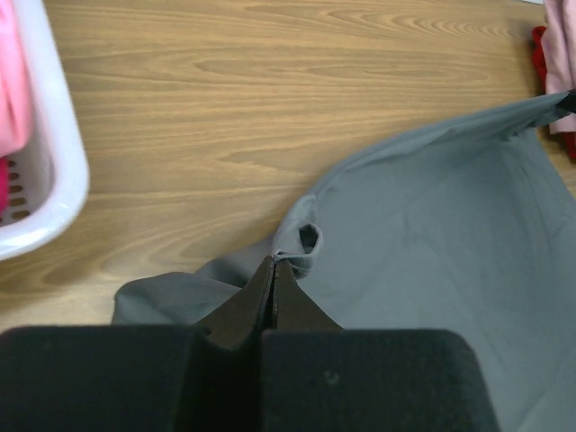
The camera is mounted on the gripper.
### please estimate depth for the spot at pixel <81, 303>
Estimated at 24.4 cm.

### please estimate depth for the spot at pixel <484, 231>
Estimated at 39.7 cm.

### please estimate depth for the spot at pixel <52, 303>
Estimated at 23.8 cm.

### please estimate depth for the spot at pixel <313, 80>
Estimated at 36.5 cm.

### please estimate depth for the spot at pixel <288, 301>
Estimated at 9.5 cm.

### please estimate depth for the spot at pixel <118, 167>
Estimated at 27.5 cm.

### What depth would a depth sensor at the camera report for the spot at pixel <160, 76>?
The spot at pixel <160, 76> sits about 30.6 cm away.

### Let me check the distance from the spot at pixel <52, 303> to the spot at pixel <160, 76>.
It comes to 20.1 cm.

